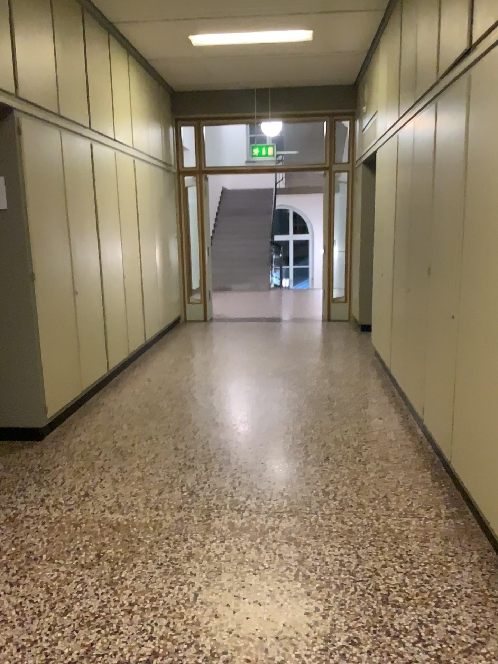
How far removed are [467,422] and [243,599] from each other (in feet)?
4.41

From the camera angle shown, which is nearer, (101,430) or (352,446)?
(352,446)

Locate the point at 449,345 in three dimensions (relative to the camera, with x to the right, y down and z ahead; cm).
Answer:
(108, 11, 296)

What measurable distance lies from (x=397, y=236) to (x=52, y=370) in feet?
9.42

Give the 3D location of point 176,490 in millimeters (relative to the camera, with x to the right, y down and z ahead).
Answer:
(-399, 924, 3088)

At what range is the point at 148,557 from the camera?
2469mm

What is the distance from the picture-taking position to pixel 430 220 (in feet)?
11.0

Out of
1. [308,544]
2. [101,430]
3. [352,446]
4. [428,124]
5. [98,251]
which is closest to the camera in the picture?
[308,544]

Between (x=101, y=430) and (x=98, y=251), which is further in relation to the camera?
(x=98, y=251)

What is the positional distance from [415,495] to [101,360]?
304 cm

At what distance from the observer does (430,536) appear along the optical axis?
2.58 metres

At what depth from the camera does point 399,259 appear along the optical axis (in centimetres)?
436

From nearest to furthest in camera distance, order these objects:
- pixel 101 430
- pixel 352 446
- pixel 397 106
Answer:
pixel 352 446
pixel 101 430
pixel 397 106

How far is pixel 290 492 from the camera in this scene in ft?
9.98

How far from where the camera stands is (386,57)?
4863 mm

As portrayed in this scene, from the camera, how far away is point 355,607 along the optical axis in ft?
7.01

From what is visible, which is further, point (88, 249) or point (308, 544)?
point (88, 249)

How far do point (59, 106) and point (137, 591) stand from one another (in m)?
3.44

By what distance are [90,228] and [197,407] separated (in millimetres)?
1772

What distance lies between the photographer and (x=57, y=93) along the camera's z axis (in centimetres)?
408

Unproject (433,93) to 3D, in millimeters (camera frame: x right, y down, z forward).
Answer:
(1074, -1342, 3209)

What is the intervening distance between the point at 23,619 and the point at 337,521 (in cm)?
145

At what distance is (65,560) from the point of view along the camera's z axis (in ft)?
8.06
